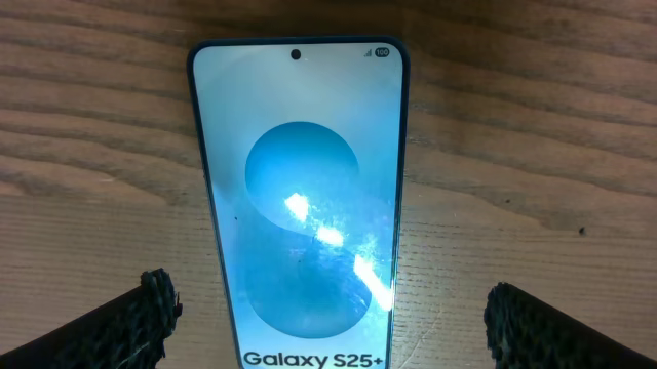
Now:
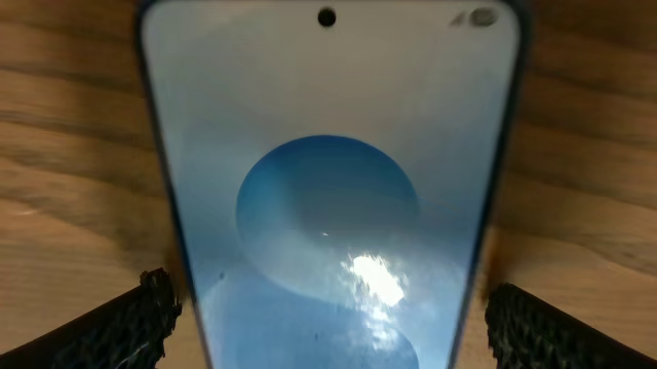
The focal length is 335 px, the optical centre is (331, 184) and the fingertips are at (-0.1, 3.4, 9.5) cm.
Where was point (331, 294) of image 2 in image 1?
[307, 230]
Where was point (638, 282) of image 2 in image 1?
[517, 221]
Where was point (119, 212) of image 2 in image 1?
[169, 178]
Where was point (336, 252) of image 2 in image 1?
[309, 199]
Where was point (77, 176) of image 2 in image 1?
[144, 154]
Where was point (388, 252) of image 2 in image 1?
[342, 198]
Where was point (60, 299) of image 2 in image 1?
[124, 244]
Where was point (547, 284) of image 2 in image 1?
[457, 224]
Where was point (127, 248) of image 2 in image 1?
[173, 204]
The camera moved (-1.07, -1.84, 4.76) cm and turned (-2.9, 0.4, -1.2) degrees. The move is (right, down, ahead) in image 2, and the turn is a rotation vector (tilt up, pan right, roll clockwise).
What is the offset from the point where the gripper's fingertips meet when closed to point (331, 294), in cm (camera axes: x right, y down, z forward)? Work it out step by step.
In image 1: (307, 230)
Lens distortion: small
Corrected for the turn = (307, 230) rotated by (2.9, -0.4, 1.2) degrees = (304, 212)
Shift in y = 212 − 294 = -82 px
Pixels from centre = 212 − 184 = 28 px
Depth = (focal length × move down − pixels from centre × move ahead) ÷ shift = (335 × (-1.84) − 28 × 4.76) ÷ (-82) = (-616.4 − 133.28) ÷ (-82) = -749.68 ÷ (-82) = 9.1 cm
Right of the camera = (x − centre x) × depth ÷ focal length = (331 − 331) × 9.1 ÷ 335 = 0.0 cm
Down from the camera = (y − centre y) × depth ÷ focal length = (294 − 184) × 9.1 ÷ 335 = 3.0 cm
Offset = (right, down, depth) − fingertips = (0.0, 3.0, 9.1) − (-0.1, 3.4, 9.5) = (0.1, -0.4, -0.4) cm
Between the fingers? yes
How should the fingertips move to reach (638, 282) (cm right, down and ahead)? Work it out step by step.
In image 1: (517, 221)
Lens distortion: small
Corrected for the turn = (517, 221) rotated by (2.9, -0.4, 1.2) degrees = (512, 208)
Shift in x = 512 − 638 = -126 px
Pixels from centre = 512 − 331 = 181 px
Depth = (focal length × move right − pixels from centre × move ahead) ÷ shift = (335 × (-1.07) − 181 × 4.76) ÷ (-126) = (-358.45 − 861.56) ÷ (-126) = -1220.01 ÷ (-126) = 9.7 cm
Right of the camera = (x − centre x) × depth ÷ focal length = (638 − 331) × 9.7 ÷ 335 = 8.9 cm
Down from the camera = (y − centre y) × depth ÷ focal length = (282 − 184) × 9.7 ÷ 335 = 2.8 cm
Offset = (right, down, depth) − fingertips = (8.9, 2.8, 9.7) − (-0.1, 3.4, 9.5) = (9.0, -0.6, 0.2) cm
Between the fingers? no
